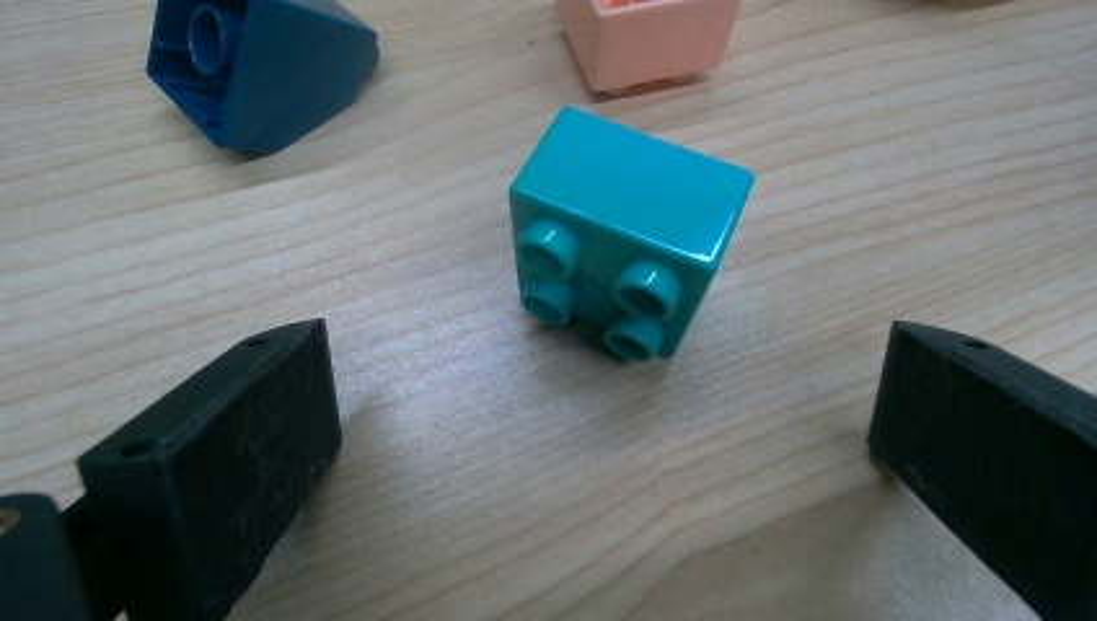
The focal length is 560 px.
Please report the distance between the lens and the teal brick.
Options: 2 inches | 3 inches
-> 3 inches
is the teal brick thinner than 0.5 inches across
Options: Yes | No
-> No
